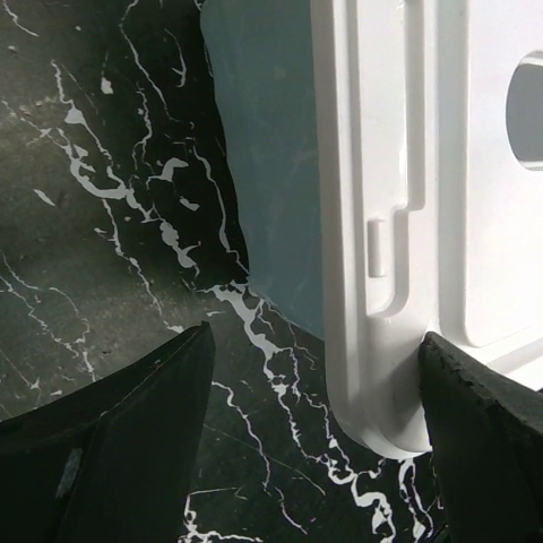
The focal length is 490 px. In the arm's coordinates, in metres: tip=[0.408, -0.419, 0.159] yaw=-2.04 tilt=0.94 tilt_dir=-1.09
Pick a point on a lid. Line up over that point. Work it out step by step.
Lid: at (516, 115)
Spot straight below the gripper: (311, 334)
Error right in the image: about 0.073 m
Error up in the image: about 0.069 m
Image right, in the arm's axes = (cos(yaw), sin(yaw)) = (cos(-2.04), sin(-2.04)) = (-0.452, -0.892)
Image up, in the arm's axes = (-sin(yaw), cos(yaw)) = (0.892, -0.452)
Move = error right * image right + error up * image up = 0.073 * (-0.452, -0.892) + 0.069 * (0.892, -0.452) = (0.029, -0.096) m
Target = tip + move = (0.408, -0.419) + (0.029, -0.096) = (0.437, -0.515) m
Length of the move = sqrt(0.029^2 + (-0.096)^2) = 0.100 m
Lined up already (within 0.02 m)? 0.100 >= 0.02, so no
